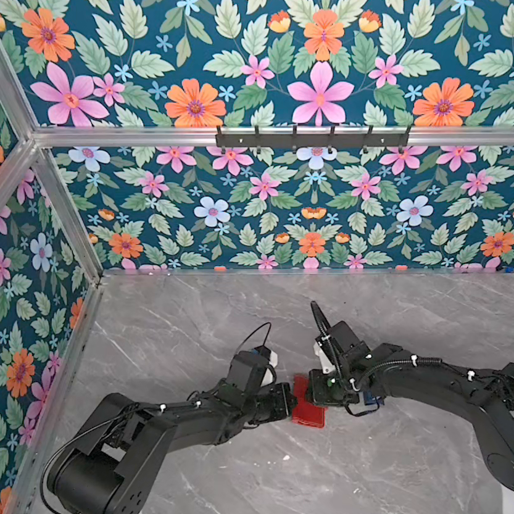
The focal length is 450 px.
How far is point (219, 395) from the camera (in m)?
0.77
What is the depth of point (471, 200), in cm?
109.8
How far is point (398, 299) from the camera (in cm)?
117.3
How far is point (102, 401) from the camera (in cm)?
52.5
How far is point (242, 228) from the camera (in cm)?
116.9
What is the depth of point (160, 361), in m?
1.06
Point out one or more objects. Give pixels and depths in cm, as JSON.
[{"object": "metal hook rail", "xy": [257, 140], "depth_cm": 94.1}]
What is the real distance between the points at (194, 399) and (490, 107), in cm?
81.4
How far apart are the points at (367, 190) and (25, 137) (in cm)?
75.2
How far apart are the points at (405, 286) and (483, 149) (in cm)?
37.9
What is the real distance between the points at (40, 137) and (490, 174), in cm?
99.5
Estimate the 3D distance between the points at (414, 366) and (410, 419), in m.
0.35
